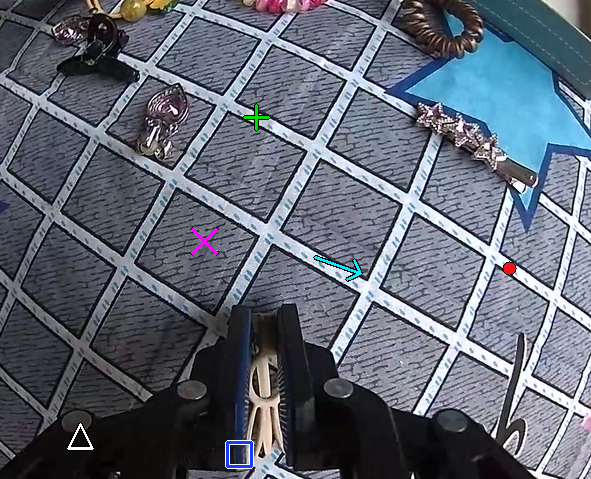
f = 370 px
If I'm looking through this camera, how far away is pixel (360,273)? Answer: around 0.138 meters
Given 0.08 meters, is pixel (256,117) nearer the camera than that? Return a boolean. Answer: false
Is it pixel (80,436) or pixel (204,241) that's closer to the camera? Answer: pixel (80,436)
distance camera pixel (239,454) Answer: around 0.068 meters
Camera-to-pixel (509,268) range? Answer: around 0.142 meters
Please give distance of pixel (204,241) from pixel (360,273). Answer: around 0.059 meters
